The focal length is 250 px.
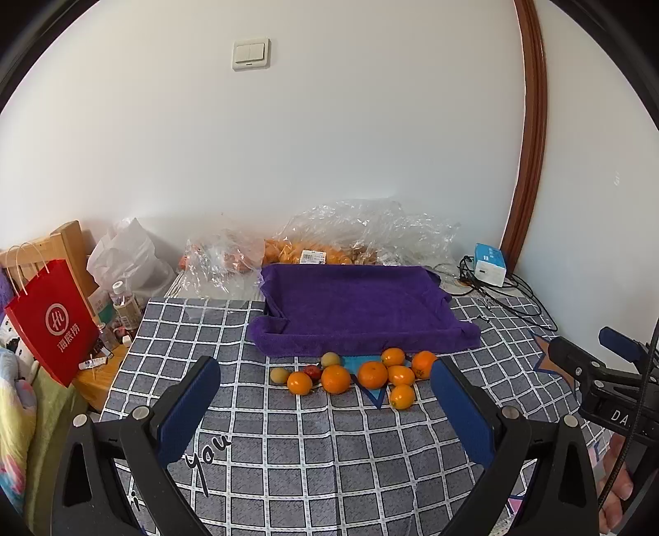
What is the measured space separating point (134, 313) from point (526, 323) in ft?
2.949

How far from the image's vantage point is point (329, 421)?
0.907ft

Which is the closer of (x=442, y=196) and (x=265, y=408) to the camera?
(x=265, y=408)

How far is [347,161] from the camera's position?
22.12 inches

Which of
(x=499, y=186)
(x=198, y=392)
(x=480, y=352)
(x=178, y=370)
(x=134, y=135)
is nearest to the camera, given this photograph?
(x=198, y=392)

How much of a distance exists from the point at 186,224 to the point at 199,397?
0.660 meters

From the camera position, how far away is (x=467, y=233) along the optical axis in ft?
2.206

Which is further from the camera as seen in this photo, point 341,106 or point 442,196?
point 442,196

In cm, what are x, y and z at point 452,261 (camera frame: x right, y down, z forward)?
(33.8, -6.3, 61.4)

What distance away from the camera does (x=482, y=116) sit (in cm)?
48.4

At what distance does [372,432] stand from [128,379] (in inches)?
14.15

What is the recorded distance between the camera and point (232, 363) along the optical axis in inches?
13.53

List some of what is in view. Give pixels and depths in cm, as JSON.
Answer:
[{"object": "oranges", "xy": [373, 374], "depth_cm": 31.7}, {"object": "purple towel", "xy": [358, 305], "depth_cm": 47.1}, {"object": "checked cloth", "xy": [313, 445], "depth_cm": 25.0}]

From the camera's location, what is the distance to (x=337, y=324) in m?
0.427

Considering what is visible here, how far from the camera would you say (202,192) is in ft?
1.879

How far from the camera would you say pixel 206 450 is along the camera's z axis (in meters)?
0.225

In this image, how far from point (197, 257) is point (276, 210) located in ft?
0.785

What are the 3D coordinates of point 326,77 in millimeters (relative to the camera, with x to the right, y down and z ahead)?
(4, -486, 447)
